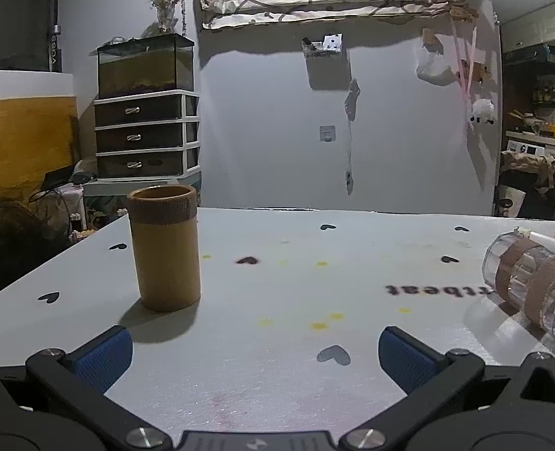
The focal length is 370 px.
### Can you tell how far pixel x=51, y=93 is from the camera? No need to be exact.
Around 47 inches

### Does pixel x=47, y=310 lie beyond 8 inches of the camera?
Yes

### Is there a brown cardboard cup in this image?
Yes

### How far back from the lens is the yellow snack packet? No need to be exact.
I don't see the yellow snack packet anywhere in the frame.

